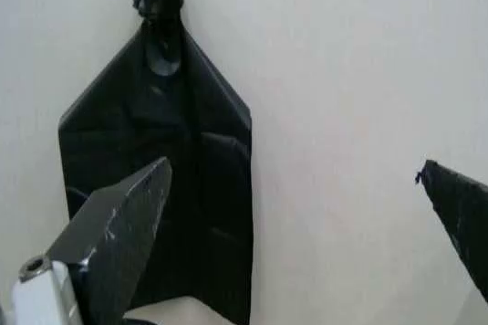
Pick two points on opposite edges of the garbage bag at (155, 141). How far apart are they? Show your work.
Actual size ≈ 27.6 cm
Edge pixels: (59, 143), (251, 141)
Size in the image = sqrt((251 - 59)^2 + (143 - 141)^2) = 192 px
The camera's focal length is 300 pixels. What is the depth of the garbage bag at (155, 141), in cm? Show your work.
Depth = focal length * actual size / size in the image = 300 * 27.6 / 192 = 43.1 cm
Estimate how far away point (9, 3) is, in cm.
45.2
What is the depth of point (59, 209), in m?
0.505
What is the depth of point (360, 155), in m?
0.478
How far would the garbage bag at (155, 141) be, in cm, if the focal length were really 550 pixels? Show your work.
Depth = focal length * actual size / size in the image = 550 * 27.6 / 192 = 79.1 cm
